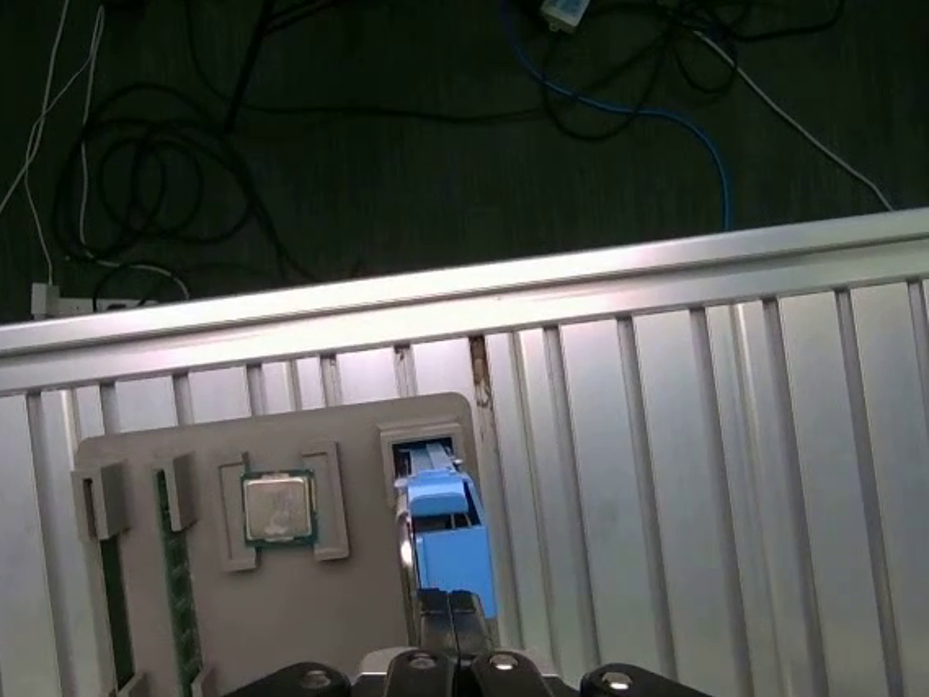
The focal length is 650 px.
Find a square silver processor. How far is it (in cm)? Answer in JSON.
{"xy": [278, 498], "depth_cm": 32.4}
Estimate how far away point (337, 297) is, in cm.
34.6
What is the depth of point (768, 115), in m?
1.194
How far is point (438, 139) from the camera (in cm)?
119.3
